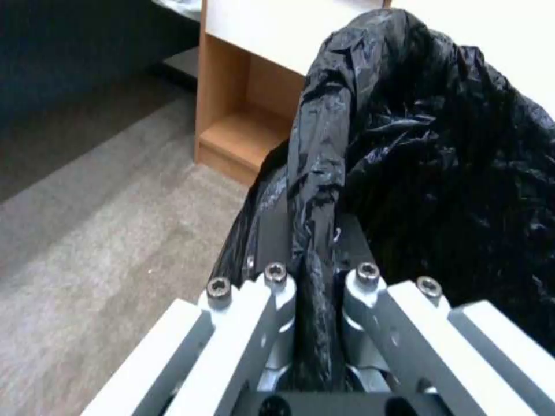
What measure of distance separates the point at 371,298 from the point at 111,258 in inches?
22.86

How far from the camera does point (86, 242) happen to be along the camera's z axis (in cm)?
55.5

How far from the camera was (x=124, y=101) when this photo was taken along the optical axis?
3.082 feet

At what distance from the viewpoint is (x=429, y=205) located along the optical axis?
0.199m

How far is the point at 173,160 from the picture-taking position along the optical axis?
795 mm

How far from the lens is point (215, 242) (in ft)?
2.089

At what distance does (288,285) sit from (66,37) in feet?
1.876

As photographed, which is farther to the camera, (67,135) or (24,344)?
(67,135)

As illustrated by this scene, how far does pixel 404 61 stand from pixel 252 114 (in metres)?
0.824

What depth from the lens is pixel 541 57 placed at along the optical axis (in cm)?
71.4

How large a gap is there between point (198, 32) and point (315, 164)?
82.6 cm

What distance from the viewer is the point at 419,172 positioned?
186 mm

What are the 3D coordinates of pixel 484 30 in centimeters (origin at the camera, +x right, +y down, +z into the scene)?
(54.6, -34.5, 73.1)

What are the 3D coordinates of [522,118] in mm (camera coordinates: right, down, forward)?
(148, -40, 168)

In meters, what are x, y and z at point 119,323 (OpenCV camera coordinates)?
(-0.261, 0.146, 0.471)

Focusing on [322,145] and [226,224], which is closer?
[322,145]

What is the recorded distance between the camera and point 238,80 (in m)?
0.894

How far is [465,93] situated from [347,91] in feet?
0.321

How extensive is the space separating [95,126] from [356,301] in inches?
36.37

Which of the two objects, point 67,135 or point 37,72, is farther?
point 67,135

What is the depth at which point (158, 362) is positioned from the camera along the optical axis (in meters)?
0.066

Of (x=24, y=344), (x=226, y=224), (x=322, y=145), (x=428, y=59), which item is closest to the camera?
(x=322, y=145)

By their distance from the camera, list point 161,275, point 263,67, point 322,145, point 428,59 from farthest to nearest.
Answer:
point 263,67, point 161,275, point 428,59, point 322,145
